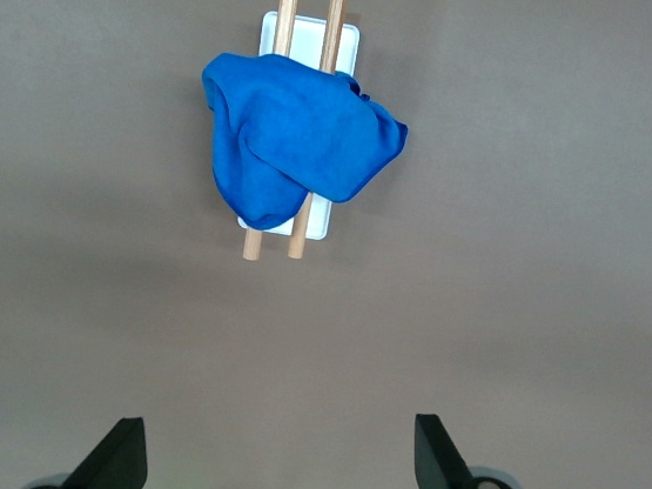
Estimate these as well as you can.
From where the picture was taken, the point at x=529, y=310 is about 22.9 inches away.
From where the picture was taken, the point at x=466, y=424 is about 24.4 inches away.
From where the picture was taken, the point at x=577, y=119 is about 20.9 inches away.
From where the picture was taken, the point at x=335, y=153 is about 16.8 inches away.
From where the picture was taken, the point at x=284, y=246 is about 21.8 inches away.
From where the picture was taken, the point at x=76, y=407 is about 23.3 inches away.
